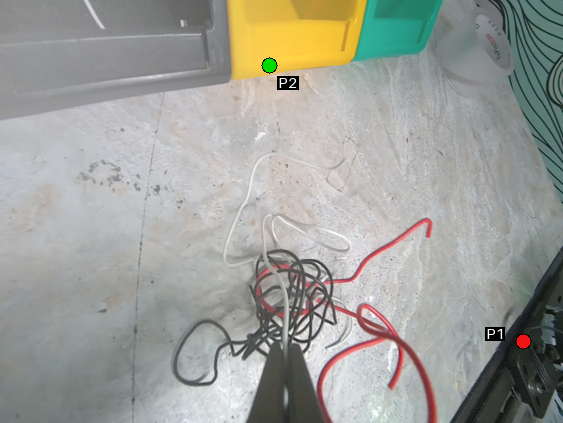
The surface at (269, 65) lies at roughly 16.9 cm from the camera.
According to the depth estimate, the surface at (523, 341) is 27.2 cm from the camera.
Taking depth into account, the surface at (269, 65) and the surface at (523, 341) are 39.0 cm apart.
